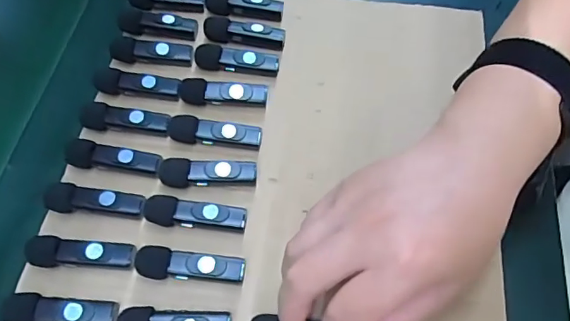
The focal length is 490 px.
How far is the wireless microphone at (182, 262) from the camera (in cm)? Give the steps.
Opposite edges: (134, 258), (243, 274)
True size across the line of sight ≈ 6.7 cm
Size in the image = sqrt((243 - 134)^2 + (274 - 258)^2) = 110 px
Distance = focal length * true size / size in the image = 490 * 6.7 / 110 = 29.8 cm
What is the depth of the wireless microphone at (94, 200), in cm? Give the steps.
Opposite edges: (43, 196), (144, 202)
True size across the line of sight ≈ 6.6 cm
Size in the image = sqrt((144 - 43)^2 + (202 - 196)^2) = 101 px
Distance = focal length * true size / size in the image = 490 * 6.6 / 101 = 32.0 cm
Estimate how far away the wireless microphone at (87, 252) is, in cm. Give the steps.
Opposite edges: (24, 250), (135, 252)
True size across the line of sight ≈ 6.8 cm
Size in the image = sqrt((135 - 24)^2 + (252 - 250)^2) = 111 px
Distance = focal length * true size / size in the image = 490 * 6.8 / 111 = 30.0 cm
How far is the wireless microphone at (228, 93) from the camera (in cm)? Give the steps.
Opposite edges: (178, 90), (268, 92)
True size across the line of sight ≈ 6.6 cm
Size in the image = sqrt((268 - 178)^2 + (92 - 90)^2) = 90 px
Distance = focal length * true size / size in the image = 490 * 6.6 / 90 = 35.9 cm
